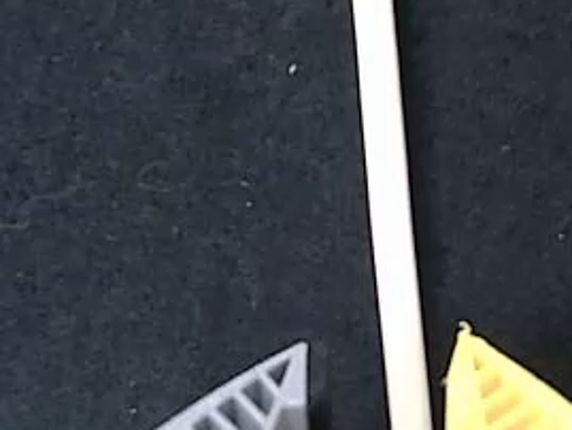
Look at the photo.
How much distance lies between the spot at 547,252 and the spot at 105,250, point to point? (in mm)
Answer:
around 64 mm
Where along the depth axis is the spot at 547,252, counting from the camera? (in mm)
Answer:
around 132 mm
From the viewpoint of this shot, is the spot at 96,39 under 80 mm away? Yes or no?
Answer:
no
